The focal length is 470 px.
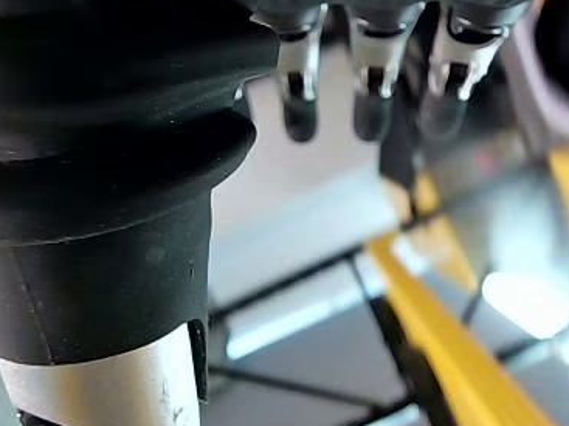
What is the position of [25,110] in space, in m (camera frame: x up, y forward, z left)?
(0.010, 0.046, 0.025)

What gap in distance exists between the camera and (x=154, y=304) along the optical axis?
0.242ft

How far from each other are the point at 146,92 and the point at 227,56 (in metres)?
0.01

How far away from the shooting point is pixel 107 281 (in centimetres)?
6.6

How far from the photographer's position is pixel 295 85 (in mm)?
162

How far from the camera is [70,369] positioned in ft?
0.25

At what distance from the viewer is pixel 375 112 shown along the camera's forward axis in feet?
0.63

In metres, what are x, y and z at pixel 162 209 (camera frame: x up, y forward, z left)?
(0.000, 0.059, 0.015)

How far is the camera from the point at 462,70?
155 millimetres

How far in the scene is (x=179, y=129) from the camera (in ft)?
0.19

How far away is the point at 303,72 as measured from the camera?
0.15 metres

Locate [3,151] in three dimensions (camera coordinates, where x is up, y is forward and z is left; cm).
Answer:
(0.7, 5.3, 3.1)

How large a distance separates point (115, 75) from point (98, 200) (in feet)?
0.05

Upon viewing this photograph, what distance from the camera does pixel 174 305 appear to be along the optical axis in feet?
0.25

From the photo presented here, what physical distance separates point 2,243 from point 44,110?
0.02 m
